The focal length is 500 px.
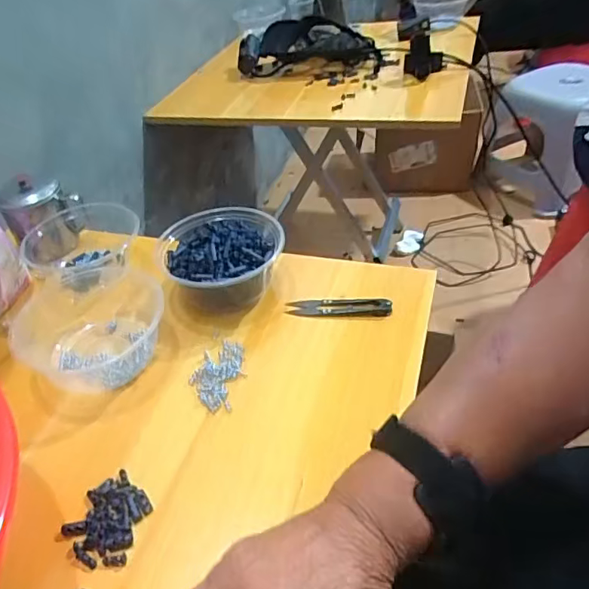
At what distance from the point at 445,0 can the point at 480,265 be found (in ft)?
1.924

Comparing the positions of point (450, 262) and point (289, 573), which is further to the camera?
point (450, 262)

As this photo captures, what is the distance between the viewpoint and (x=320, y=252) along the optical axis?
1.396m

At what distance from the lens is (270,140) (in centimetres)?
144.3

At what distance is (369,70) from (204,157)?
1.803 ft

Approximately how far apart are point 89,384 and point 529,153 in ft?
4.695

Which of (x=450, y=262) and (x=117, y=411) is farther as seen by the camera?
(x=450, y=262)

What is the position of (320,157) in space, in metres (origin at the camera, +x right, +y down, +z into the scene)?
(0.055, -0.319, 1.187)

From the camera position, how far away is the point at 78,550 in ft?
1.090

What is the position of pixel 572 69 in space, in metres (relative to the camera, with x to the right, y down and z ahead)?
(0.647, -0.533, 1.286)

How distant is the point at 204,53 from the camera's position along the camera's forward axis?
114.5 cm

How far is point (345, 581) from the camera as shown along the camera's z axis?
0.789 feet

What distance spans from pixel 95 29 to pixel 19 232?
1.942 ft

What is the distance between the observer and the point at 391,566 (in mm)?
262

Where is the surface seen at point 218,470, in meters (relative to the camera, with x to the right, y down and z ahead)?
(-0.061, 0.140, 0.384)

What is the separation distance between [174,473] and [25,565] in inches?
4.78

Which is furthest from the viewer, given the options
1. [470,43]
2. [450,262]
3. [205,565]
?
[450,262]

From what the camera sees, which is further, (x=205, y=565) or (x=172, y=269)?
(x=172, y=269)

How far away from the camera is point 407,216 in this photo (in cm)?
141.7

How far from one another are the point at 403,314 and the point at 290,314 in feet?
0.356

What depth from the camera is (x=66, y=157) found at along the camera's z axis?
3.229ft

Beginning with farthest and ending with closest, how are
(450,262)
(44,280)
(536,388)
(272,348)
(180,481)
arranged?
(450,262) > (44,280) > (272,348) > (180,481) > (536,388)

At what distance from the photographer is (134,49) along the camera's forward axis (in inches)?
40.88
